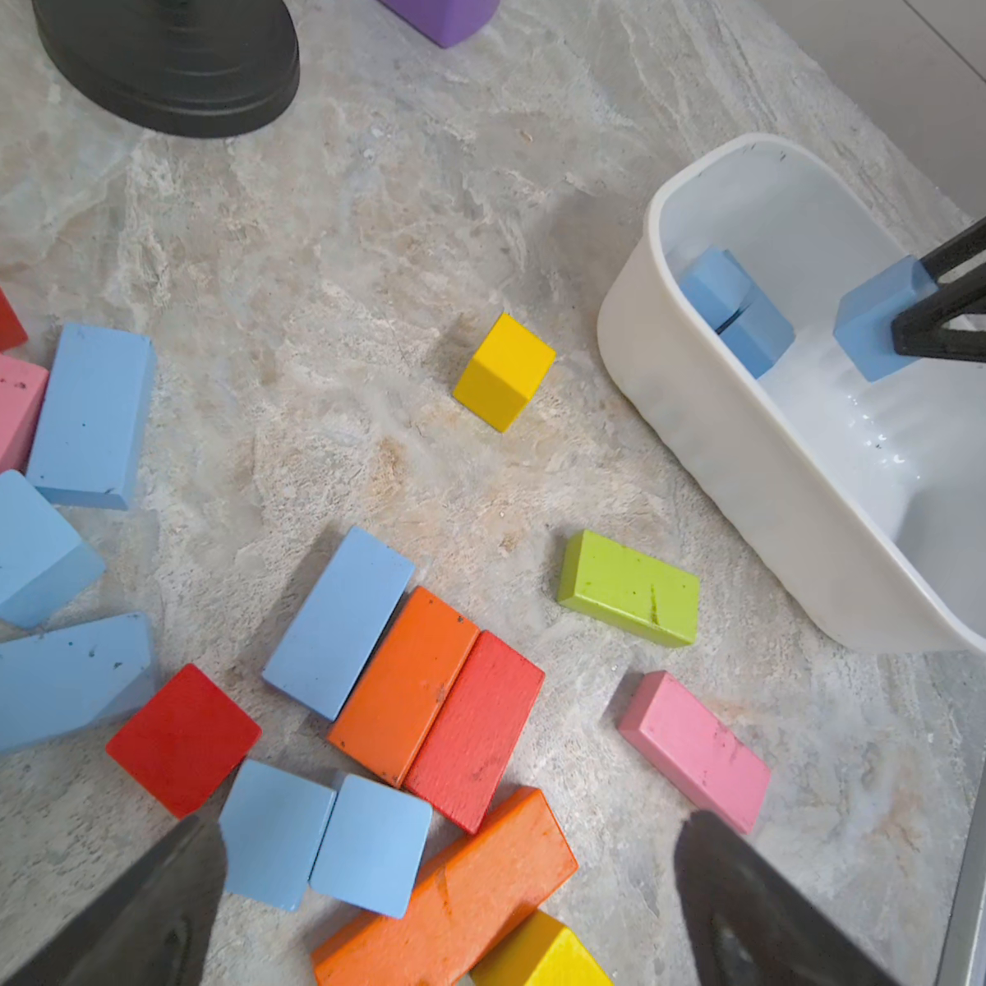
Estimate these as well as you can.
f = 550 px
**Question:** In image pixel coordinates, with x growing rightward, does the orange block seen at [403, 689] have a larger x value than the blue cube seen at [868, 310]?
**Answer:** no

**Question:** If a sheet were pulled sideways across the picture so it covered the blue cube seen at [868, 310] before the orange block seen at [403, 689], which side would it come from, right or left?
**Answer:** right

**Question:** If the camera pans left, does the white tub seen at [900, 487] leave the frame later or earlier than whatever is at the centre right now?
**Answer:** earlier

